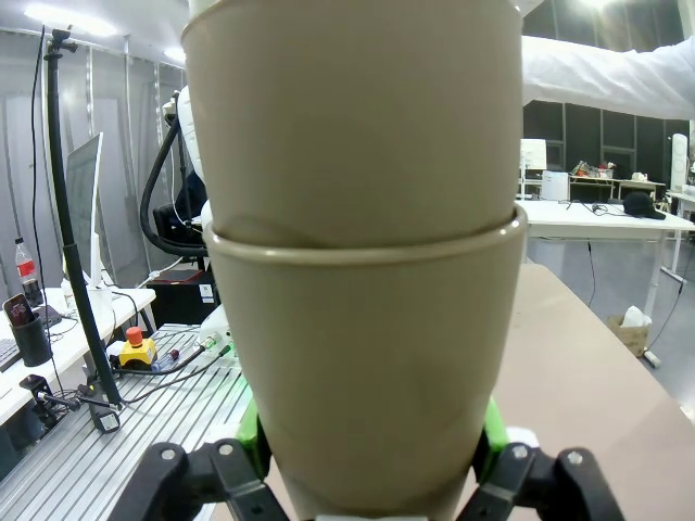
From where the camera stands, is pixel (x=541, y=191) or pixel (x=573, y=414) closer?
Pixel (x=573, y=414)

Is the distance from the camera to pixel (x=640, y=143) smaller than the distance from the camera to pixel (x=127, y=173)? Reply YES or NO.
NO

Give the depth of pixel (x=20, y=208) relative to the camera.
Roughly 2.15m

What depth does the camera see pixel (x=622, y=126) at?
Roughly 5.38m

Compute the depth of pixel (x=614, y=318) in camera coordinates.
Roughly 2.10m

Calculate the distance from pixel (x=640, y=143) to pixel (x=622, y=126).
Roughly 0.51m

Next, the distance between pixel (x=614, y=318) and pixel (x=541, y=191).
Roughly 2.86m

